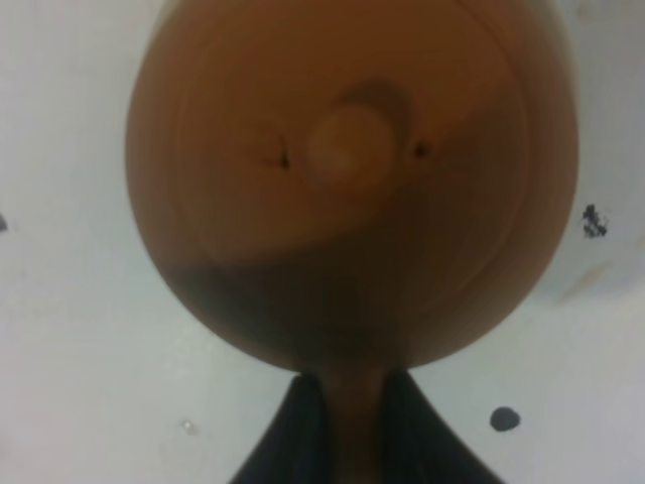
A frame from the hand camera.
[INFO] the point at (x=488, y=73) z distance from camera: 148 mm
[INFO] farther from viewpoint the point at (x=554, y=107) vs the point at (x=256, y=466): the point at (x=554, y=107)
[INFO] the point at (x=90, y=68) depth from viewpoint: 161 mm
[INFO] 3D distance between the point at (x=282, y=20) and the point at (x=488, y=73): 50 mm
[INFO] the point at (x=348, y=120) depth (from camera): 145 mm
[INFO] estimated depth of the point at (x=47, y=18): 159 mm
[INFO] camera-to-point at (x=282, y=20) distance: 142 mm
